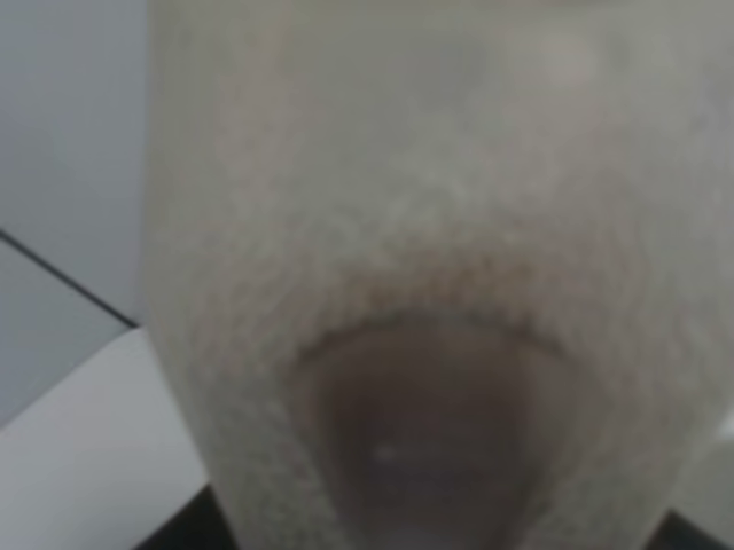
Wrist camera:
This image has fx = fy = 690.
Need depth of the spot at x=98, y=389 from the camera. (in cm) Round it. 32
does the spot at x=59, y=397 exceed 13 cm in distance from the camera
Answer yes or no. yes
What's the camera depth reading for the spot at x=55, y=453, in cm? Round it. 31
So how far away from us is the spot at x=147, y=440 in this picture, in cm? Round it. 30
